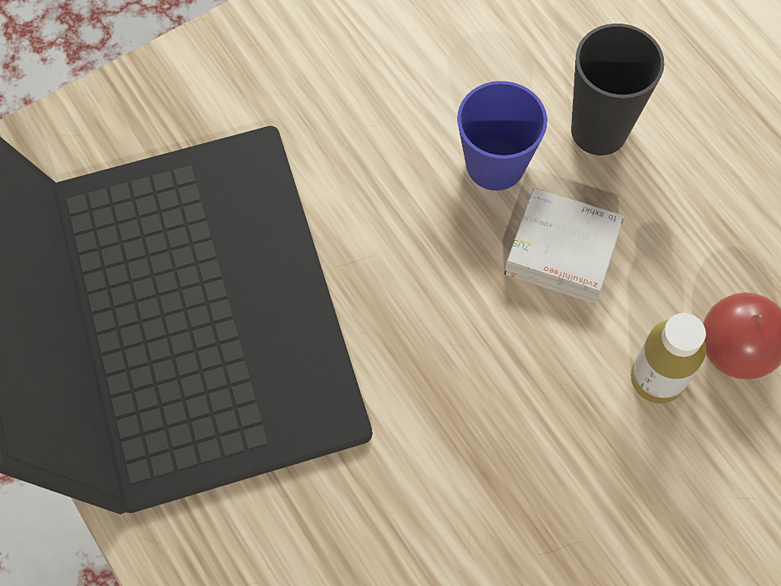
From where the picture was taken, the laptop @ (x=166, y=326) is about 99.9 cm away.
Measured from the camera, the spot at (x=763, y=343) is 93.7 cm away.
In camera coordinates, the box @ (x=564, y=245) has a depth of 100.8 cm.
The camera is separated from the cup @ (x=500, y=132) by 106.7 cm.
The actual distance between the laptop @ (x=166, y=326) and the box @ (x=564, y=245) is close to 33.7 cm.
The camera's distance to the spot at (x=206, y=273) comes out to 101.6 cm.
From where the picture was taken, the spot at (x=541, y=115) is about 100.7 cm away.
